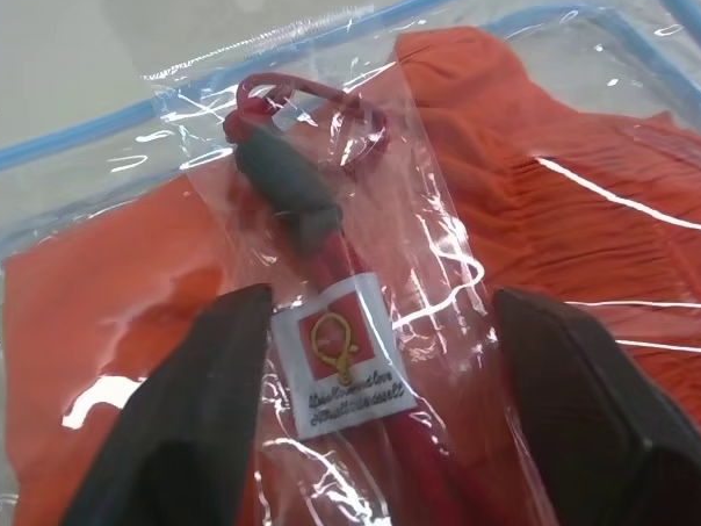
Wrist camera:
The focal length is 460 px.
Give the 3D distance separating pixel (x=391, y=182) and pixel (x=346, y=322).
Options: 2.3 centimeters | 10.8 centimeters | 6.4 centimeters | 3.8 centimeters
3.8 centimeters
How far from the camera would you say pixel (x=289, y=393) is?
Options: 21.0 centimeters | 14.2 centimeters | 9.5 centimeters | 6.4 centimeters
9.5 centimeters
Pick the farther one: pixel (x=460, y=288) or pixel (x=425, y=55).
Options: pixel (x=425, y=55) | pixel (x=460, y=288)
pixel (x=425, y=55)
